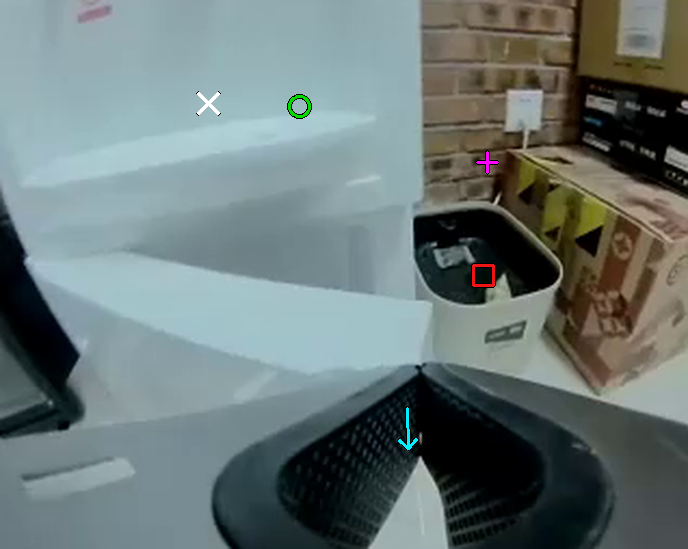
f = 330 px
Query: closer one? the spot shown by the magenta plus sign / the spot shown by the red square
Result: The spot shown by the red square.
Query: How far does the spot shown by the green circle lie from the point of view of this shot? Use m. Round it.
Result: 0.18 m.
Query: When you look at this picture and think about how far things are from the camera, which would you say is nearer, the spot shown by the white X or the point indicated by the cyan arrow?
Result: The point indicated by the cyan arrow.
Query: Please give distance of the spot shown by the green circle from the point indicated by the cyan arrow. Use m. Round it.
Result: 0.18 m.
